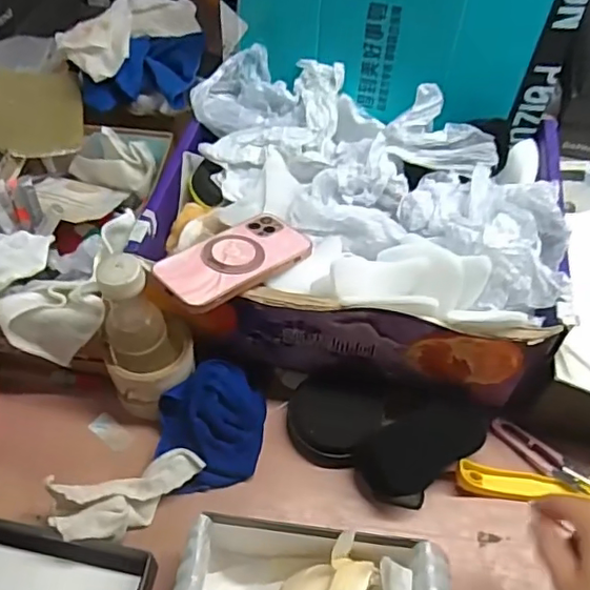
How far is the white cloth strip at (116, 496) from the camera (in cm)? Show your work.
Opposite edges: (52, 498), (206, 465)
Actual size: about 14.6 cm
Size in the image = sqrt((206 - 52)^2 + (498 - 465)^2) = 157 px
Focal length: about 600 px
Distance from the camera = focal length * actual size / size in the image = 600 * 14.6 / 157 = 55.8 cm
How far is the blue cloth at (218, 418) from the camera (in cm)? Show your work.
Opposite edges: (211, 359), (211, 490)
Actual size: about 12.8 cm
Size in the image = 490 - 359 = 131 px
Distance from the camera = focal length * actual size / size in the image = 600 * 12.8 / 131 = 58.6 cm
